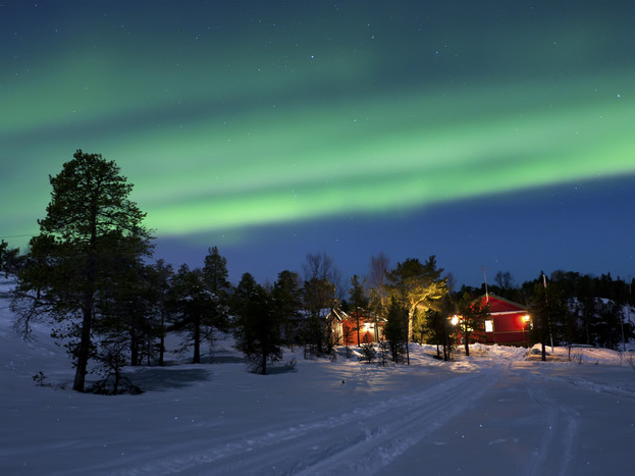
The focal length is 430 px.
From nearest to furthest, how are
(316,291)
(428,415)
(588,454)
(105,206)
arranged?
(588,454)
(428,415)
(105,206)
(316,291)

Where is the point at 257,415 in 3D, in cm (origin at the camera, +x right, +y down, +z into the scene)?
(-183, 542, 1326)

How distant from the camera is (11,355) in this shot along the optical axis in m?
29.5

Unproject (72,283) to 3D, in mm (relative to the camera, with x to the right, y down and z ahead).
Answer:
(-10988, 2075, 19751)

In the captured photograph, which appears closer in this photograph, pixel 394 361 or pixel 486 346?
pixel 394 361

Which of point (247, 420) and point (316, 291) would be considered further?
point (316, 291)

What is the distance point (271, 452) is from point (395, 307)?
32.9m

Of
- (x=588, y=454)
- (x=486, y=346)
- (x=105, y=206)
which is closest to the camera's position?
(x=588, y=454)

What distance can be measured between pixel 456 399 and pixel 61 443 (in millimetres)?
12426

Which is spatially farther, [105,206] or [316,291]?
[316,291]

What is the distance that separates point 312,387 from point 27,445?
570 inches

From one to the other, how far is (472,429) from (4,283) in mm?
70331

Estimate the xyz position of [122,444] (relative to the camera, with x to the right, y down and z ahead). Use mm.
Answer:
(-4073, 4341, 9173)

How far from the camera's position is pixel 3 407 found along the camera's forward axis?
1382cm

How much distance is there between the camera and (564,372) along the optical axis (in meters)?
27.6

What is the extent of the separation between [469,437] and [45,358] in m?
31.9

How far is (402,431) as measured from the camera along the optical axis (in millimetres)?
9795

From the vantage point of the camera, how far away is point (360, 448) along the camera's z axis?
8245 millimetres

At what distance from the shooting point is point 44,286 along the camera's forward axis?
64.1 feet

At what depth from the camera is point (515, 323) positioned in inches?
2588

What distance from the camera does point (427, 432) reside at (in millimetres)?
9719

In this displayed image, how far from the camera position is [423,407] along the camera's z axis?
1358cm

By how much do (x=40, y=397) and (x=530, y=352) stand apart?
45977 mm
